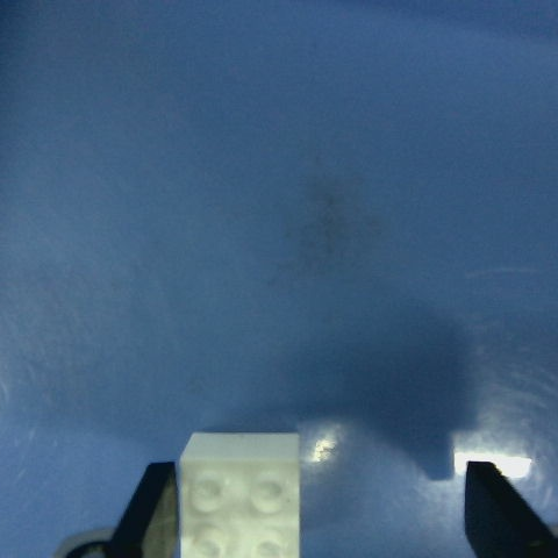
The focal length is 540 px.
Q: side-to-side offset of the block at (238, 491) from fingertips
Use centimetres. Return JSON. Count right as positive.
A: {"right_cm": -2.4}
